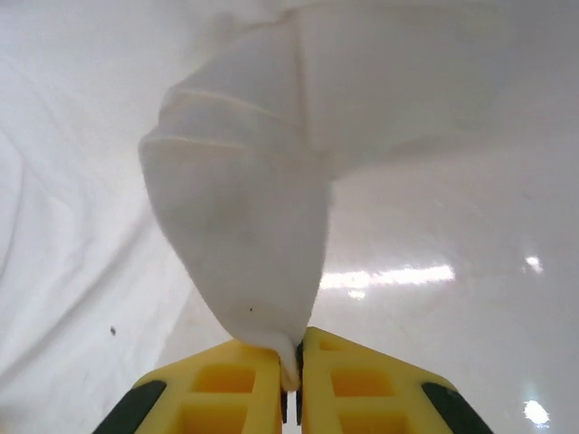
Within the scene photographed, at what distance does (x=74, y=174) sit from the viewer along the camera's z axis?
15.4 cm

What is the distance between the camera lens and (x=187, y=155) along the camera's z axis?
0.453 feet

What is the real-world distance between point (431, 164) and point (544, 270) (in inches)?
2.30

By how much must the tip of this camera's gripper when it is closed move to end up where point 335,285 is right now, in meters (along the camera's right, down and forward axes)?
(0.018, -0.005, 0.055)

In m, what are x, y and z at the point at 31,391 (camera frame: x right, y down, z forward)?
(-0.165, 0.112, 0.227)

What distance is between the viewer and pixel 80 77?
136mm

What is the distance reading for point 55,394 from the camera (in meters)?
0.223

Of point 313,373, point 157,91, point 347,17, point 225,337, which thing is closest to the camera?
point 313,373

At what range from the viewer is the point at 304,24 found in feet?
0.372

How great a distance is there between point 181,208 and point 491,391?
154mm

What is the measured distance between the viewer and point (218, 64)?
0.124 m

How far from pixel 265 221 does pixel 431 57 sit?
0.079m

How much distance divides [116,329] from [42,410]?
0.110 metres

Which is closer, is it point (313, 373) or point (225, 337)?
point (313, 373)

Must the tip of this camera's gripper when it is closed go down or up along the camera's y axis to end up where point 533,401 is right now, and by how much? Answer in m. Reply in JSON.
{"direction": "down", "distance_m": 0.046}

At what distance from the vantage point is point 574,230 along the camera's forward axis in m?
0.121

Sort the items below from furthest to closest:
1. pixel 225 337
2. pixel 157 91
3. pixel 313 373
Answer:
pixel 225 337, pixel 157 91, pixel 313 373

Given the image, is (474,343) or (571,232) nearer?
(571,232)

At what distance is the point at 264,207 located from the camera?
136 millimetres

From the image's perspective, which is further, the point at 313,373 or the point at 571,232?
the point at 571,232

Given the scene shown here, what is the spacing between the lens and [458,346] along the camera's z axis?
0.149 meters

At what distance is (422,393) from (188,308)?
13.2 cm

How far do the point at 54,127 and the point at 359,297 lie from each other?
0.480 ft

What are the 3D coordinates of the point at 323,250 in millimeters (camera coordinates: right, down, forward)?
(14, 14, 143)

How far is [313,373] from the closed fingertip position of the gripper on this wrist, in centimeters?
2.8

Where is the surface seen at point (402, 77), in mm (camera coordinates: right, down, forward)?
(37, -45, 113)

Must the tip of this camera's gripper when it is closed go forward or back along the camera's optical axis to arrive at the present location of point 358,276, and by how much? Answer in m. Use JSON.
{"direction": "forward", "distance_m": 0.051}
